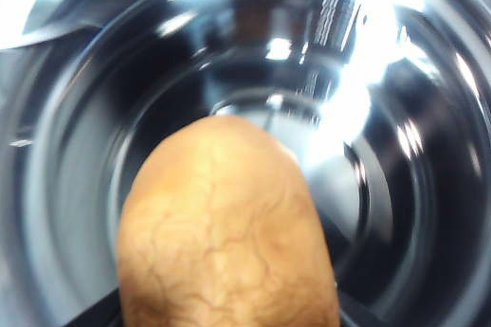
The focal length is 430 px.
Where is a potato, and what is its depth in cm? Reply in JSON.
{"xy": [227, 278], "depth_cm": 8.3}
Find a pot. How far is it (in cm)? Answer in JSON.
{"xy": [398, 170], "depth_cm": 26.2}
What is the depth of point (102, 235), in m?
0.259
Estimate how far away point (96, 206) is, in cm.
26.0
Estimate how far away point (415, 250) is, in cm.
25.0
